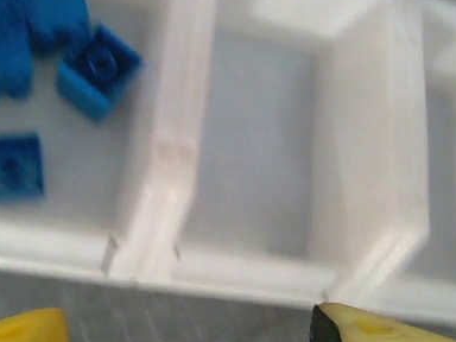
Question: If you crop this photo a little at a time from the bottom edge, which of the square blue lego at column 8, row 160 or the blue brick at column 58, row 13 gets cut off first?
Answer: the square blue lego

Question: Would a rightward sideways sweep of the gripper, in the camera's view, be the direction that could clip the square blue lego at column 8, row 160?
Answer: no

